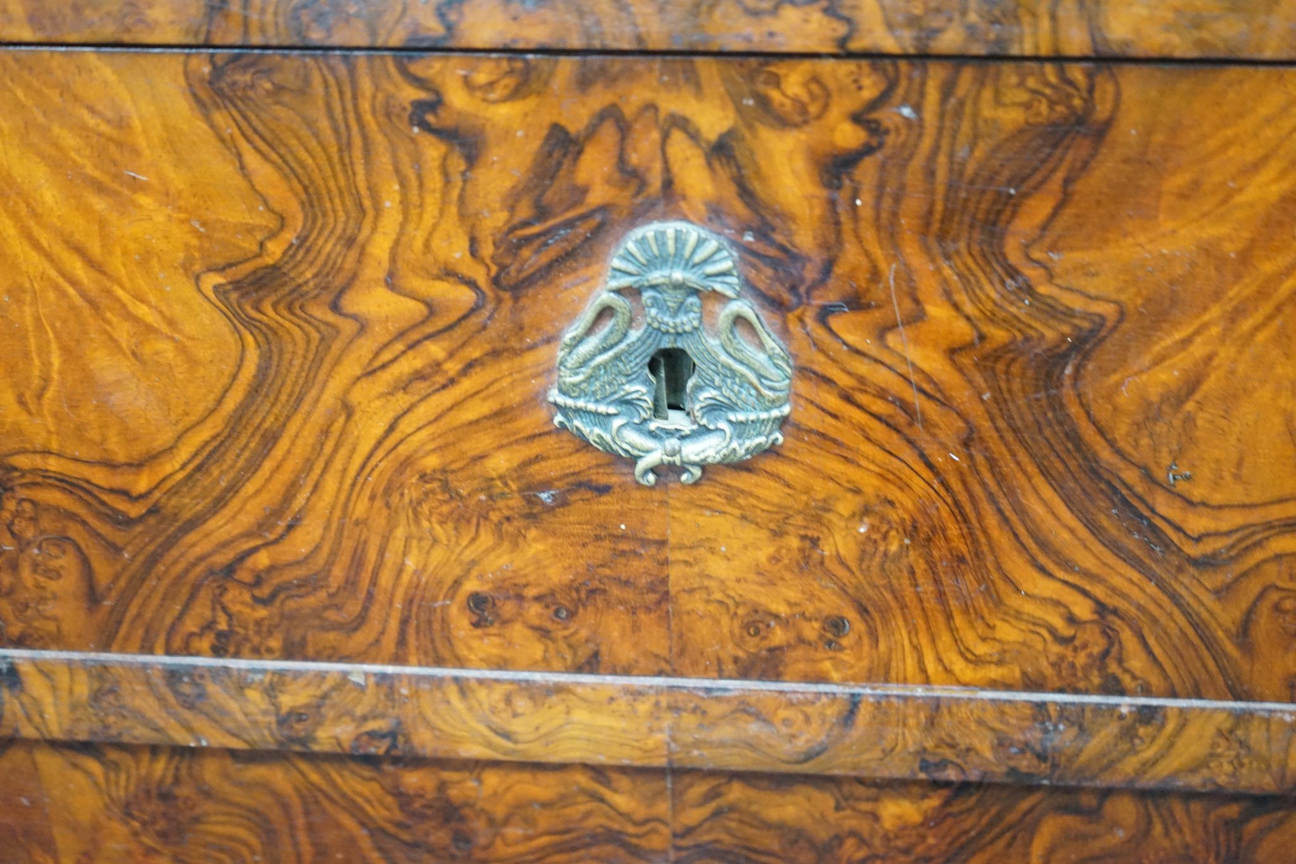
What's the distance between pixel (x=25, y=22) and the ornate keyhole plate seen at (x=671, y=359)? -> 6.2 in
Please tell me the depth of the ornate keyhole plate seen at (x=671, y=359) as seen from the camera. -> 15.7 in
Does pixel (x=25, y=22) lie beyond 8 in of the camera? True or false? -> True
